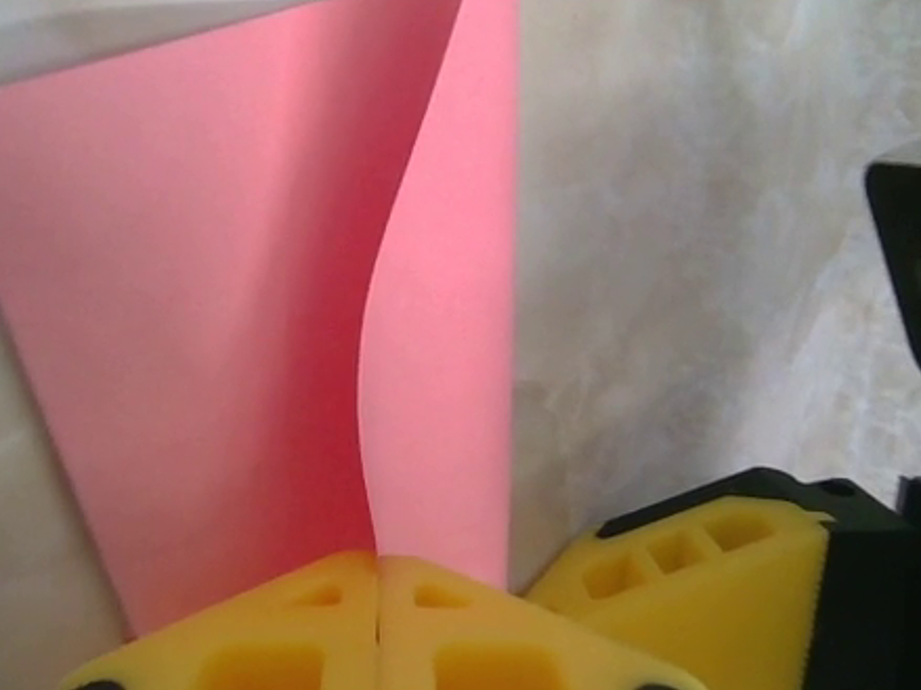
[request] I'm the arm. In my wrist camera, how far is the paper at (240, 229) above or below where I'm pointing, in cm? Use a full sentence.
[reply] To bring the jaws onto the paper at (240, 229) vertically in the wrist view, the gripper should travel 3.8 cm up.
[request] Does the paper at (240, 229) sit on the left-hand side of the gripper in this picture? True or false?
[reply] True.
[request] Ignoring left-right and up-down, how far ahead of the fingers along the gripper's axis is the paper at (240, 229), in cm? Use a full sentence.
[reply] The gripper's remaining advance to be level with the paper at (240, 229) is 1.7 cm.
